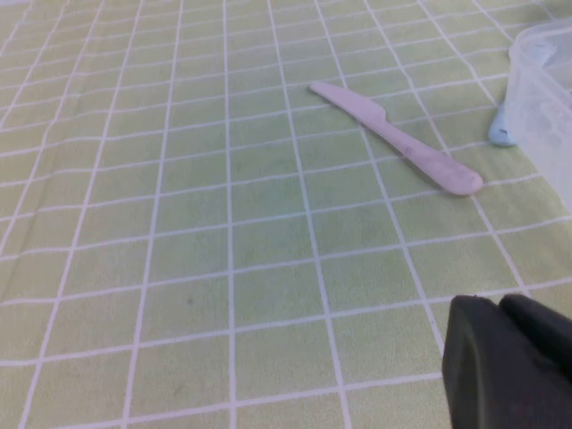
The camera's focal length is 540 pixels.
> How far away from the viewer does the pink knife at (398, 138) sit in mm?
About 387 mm
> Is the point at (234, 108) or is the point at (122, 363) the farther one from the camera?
The point at (234, 108)
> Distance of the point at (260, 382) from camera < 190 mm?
No
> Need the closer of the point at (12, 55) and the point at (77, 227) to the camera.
The point at (77, 227)
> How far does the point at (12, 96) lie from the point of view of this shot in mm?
About 529 mm
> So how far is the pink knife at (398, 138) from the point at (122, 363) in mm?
About 235 mm
